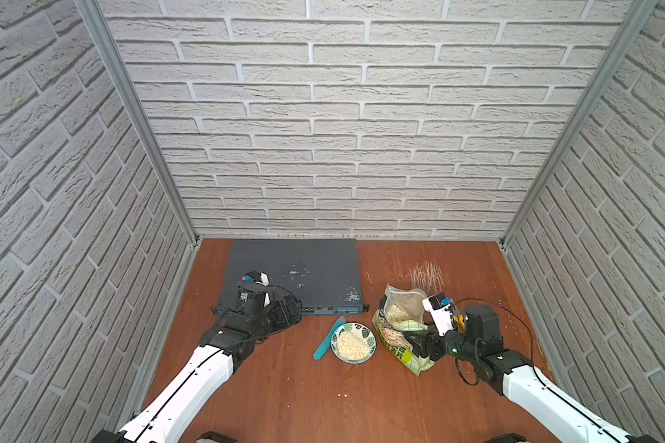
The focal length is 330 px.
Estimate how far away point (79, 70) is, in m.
0.711
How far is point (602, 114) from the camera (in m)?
0.833
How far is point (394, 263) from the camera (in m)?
1.159
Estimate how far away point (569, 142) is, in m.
0.934
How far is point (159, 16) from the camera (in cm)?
73.9
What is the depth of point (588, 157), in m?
0.878
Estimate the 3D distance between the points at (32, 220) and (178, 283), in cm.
57.5
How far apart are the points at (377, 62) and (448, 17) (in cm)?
17.6
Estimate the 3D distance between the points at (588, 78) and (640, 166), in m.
0.282
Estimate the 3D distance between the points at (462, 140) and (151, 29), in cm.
84.5
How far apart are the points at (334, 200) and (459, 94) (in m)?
0.484
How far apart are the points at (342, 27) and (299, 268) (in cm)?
65.9
